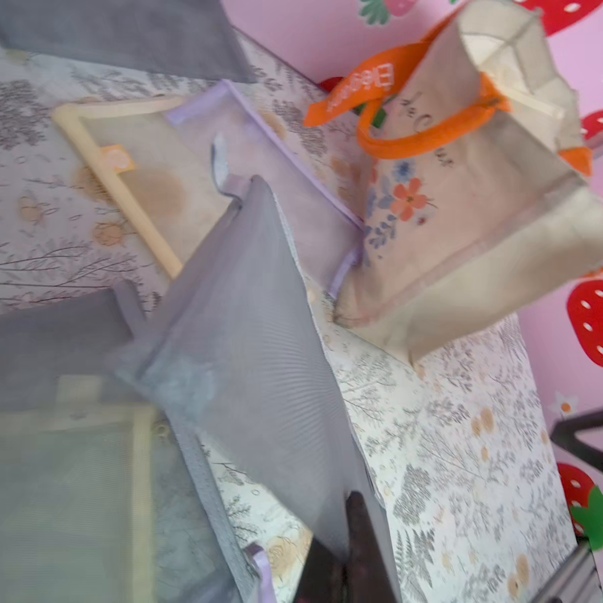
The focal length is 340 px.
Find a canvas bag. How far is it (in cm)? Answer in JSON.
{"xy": [477, 233], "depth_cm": 30.4}
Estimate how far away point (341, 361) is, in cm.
37.2
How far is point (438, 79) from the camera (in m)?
0.287
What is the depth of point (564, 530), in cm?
60.0
